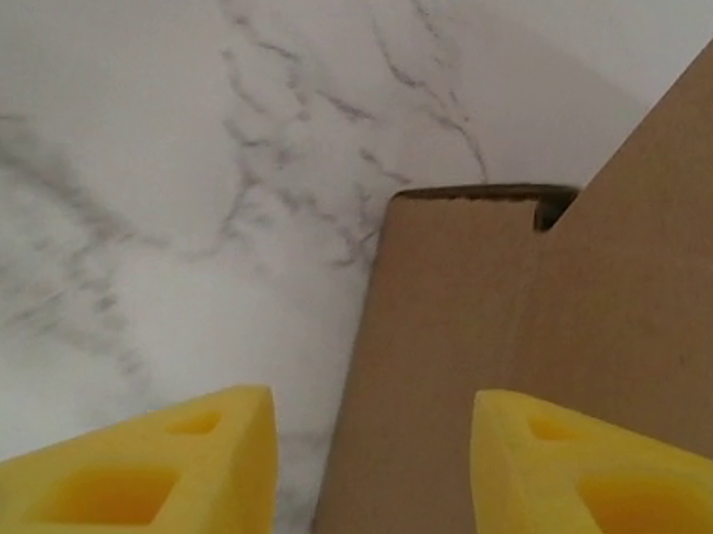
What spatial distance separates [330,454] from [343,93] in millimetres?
79

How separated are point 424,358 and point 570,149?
0.090 meters

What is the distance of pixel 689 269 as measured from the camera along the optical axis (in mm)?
112

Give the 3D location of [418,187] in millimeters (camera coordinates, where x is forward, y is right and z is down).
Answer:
(173, 15, -19)

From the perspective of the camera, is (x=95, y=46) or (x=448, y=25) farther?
(x=448, y=25)

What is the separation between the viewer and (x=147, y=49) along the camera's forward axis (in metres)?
0.133

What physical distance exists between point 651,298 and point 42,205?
0.101 m

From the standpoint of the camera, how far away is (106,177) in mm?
131

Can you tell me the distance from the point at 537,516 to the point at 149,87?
0.336 feet

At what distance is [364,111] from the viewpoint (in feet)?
0.530

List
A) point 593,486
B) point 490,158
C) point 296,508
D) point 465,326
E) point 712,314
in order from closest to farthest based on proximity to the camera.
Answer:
point 593,486, point 712,314, point 465,326, point 296,508, point 490,158

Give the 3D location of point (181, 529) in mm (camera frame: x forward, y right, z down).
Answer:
(63, -14, 21)

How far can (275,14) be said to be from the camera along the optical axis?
0.480 feet

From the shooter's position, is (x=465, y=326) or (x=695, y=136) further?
(x=465, y=326)

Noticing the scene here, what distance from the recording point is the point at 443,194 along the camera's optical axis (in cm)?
15.7

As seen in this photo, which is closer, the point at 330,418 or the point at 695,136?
the point at 695,136

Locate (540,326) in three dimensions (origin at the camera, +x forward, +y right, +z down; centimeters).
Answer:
(12.5, 3.1, 1.0)

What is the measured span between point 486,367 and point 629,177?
4.1cm

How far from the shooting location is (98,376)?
13.5 cm

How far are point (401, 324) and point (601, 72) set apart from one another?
106 mm

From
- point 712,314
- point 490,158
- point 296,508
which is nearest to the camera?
point 712,314

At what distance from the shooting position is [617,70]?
0.212 metres

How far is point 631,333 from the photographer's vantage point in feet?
0.375
